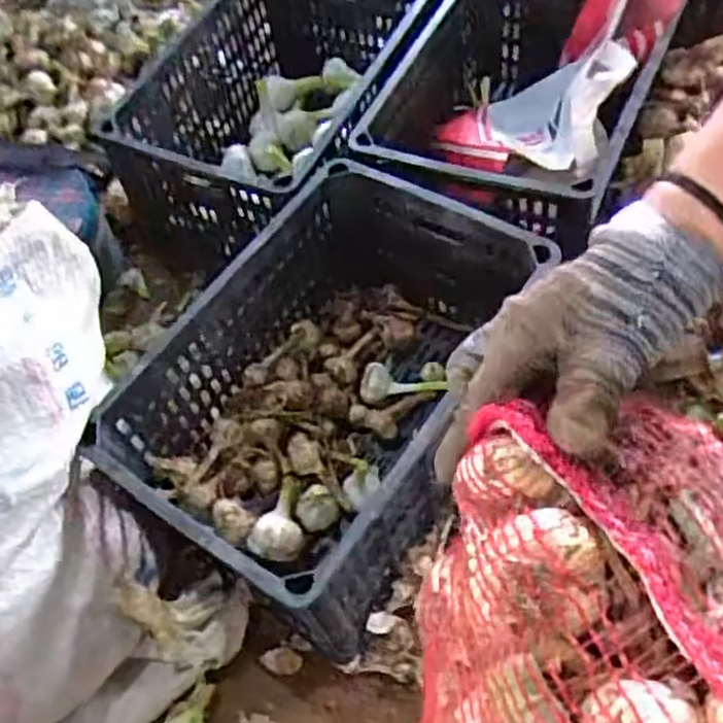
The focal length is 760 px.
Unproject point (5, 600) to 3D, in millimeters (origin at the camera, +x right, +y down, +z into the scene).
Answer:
(-301, 202, 644)

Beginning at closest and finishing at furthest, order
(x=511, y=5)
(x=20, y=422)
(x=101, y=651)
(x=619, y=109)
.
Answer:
(x=20, y=422)
(x=101, y=651)
(x=619, y=109)
(x=511, y=5)

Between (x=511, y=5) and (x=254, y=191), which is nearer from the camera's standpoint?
(x=254, y=191)

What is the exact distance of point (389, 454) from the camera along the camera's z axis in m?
0.862

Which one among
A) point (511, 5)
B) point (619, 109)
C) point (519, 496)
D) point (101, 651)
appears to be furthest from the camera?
point (511, 5)

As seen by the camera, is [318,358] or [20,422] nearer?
[20,422]

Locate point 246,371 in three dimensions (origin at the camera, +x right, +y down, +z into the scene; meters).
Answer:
(-0.131, 0.011, 0.872)

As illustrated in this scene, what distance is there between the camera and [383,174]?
2.755 feet

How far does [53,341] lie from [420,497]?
387mm

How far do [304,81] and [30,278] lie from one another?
26.12 inches

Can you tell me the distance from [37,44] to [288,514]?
2.807 ft

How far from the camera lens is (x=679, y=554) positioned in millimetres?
275

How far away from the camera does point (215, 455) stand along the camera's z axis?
2.777ft

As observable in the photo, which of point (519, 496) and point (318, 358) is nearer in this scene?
point (519, 496)

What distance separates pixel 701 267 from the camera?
31.7 cm

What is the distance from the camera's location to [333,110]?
115.2 cm

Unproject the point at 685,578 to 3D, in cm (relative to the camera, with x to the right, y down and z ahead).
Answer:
(11.4, 7.6, 26.8)

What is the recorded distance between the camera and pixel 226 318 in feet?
2.754

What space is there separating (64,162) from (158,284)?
8.12 inches

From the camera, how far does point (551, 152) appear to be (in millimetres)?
981

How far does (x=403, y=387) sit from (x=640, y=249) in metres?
0.608

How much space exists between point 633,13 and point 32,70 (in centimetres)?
86.8

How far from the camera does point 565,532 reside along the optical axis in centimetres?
28.1
